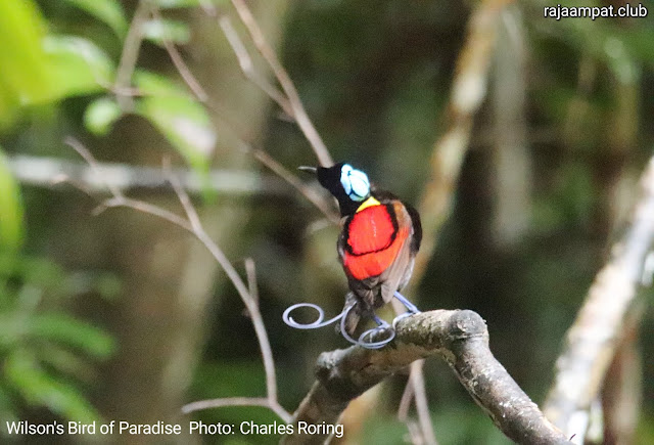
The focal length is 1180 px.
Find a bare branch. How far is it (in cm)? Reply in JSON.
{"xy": [222, 262], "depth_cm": 101.4}
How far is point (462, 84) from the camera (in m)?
1.333
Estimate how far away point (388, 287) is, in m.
0.693
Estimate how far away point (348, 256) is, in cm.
70.3
